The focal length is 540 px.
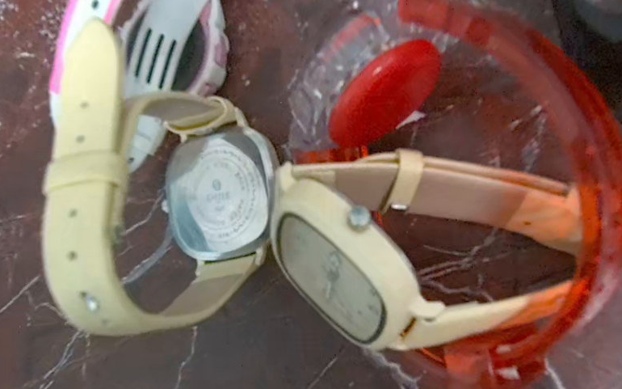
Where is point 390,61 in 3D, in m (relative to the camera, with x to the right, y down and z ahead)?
(0.016, -0.025, 0.109)

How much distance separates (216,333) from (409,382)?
0.184 feet

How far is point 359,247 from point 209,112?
0.07m

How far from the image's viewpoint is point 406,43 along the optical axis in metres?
0.11

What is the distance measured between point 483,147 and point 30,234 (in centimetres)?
14.7

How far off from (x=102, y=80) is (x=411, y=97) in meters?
0.07

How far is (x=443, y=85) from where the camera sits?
0.450ft

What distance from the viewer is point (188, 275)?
16.0 cm

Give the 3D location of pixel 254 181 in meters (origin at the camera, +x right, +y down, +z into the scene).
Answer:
(-0.015, -0.003, 0.147)

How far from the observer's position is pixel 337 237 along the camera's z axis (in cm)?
9.6

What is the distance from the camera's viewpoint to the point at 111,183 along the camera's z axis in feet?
0.32

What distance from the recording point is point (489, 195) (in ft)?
0.38

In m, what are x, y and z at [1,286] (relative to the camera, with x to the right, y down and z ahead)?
(-0.106, 0.030, 0.186)

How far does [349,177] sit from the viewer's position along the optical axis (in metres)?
0.11

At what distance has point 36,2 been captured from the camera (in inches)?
7.38

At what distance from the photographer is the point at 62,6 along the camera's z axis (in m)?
0.18

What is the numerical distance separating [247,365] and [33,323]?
80 mm
